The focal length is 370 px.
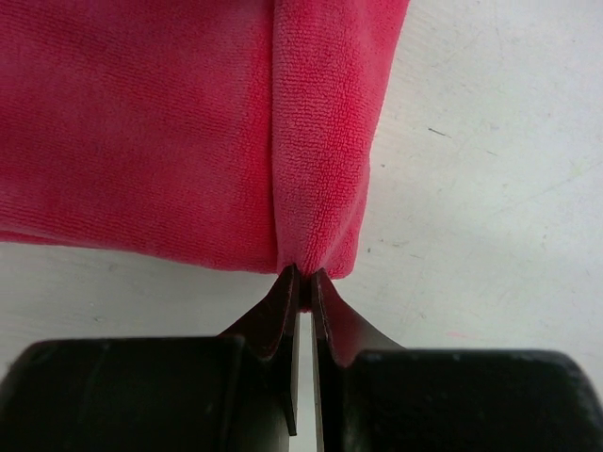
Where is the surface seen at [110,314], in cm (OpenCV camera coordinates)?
(-8.9, 3.7, 16.4)

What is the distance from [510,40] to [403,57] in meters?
0.057

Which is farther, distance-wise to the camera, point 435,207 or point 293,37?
point 435,207

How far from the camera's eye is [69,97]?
0.141m

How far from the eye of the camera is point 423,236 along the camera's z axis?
0.194m

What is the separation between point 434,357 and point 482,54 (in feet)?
0.613

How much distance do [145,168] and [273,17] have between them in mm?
78

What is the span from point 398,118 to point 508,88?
62 mm

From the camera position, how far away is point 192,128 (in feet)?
0.494

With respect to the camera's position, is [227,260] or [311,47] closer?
[311,47]

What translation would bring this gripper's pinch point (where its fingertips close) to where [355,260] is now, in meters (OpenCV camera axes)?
(0.025, -0.004, 0.038)

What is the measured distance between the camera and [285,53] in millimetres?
137

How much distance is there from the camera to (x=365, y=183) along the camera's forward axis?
16.4 centimetres

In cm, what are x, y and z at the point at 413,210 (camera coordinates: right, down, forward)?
(5.3, -1.1, 18.8)

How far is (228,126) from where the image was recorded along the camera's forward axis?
151mm

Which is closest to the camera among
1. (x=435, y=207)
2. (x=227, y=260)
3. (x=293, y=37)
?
(x=293, y=37)

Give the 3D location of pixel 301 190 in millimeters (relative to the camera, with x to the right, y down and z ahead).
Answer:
(-3, -16, 144)

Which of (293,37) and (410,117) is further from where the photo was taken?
(410,117)

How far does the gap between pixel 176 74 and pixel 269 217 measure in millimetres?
68

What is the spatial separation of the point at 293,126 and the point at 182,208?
0.058 metres

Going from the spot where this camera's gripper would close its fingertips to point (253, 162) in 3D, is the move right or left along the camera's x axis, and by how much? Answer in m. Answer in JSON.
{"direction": "left", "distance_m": 0.022}

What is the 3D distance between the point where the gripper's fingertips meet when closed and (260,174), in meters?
0.046

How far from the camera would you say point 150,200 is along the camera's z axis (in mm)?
154

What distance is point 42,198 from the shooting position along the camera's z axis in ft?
0.478

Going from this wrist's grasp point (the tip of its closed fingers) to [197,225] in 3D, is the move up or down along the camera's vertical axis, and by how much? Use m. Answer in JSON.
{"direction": "up", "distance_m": 0.021}

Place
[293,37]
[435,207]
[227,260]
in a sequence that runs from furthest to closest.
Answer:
1. [435,207]
2. [227,260]
3. [293,37]

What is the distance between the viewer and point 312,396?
20.3 centimetres
